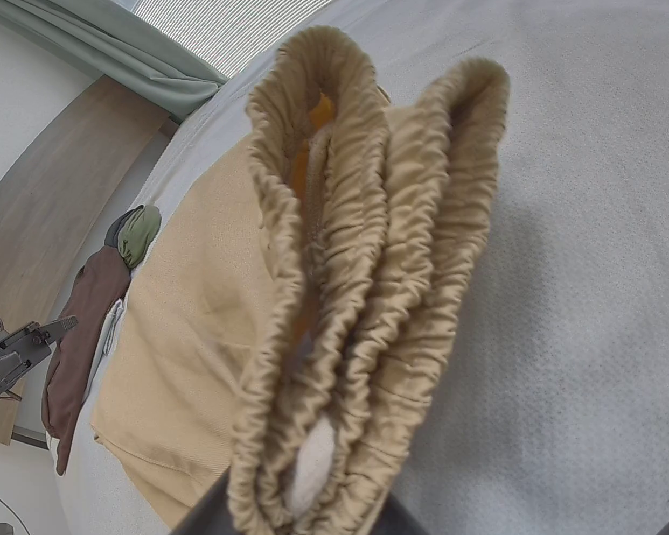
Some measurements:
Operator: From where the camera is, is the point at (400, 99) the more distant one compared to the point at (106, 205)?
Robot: Nope.
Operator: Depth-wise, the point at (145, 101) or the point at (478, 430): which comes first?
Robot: The point at (478, 430).
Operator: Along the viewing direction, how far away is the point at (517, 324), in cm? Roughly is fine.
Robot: 7 cm.
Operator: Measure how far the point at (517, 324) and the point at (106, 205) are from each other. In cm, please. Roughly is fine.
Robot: 119 cm.
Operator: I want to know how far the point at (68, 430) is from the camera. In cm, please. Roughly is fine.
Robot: 27 cm.
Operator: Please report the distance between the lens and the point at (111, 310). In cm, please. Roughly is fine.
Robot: 34 cm.
